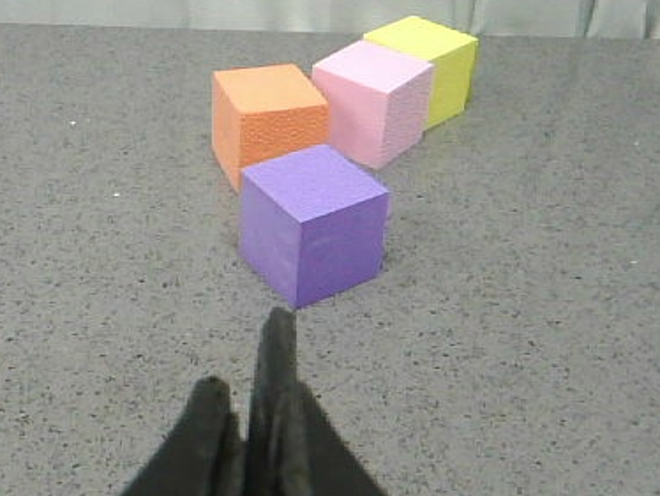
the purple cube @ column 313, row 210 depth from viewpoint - 44.6 centimeters
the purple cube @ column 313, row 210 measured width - 8.9 centimeters
